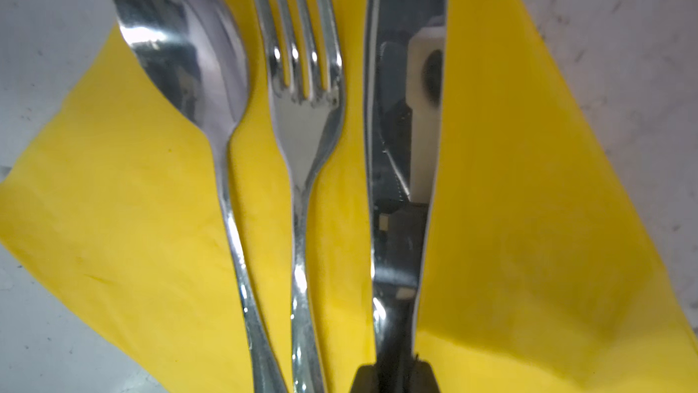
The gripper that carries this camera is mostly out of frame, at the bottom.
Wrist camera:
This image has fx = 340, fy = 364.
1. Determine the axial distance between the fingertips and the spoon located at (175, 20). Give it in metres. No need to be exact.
0.03 m or so.
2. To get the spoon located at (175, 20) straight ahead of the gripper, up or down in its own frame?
It's up.
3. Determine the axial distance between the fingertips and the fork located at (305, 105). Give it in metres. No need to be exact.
0.03 m or so.
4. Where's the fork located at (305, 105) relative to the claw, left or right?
Left.
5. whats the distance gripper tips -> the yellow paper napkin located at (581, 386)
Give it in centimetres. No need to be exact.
6 cm in a straight line.
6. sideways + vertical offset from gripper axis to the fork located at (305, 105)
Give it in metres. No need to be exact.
You'd move 0.02 m to the left and 0.06 m up.
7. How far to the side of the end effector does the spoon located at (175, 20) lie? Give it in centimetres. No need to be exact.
5 cm to the left, more or less.
